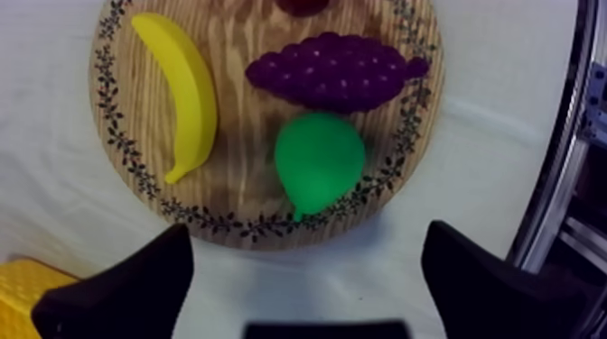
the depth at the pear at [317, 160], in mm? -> About 256 mm from the camera.
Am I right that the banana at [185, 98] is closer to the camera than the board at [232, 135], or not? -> Yes.
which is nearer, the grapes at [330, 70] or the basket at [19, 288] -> It looks like the grapes is nearer.
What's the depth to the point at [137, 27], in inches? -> I'd estimate 10.5 in.
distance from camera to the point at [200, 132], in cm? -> About 27.7 cm from the camera.
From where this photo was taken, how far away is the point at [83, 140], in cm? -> Close to 32.3 cm.
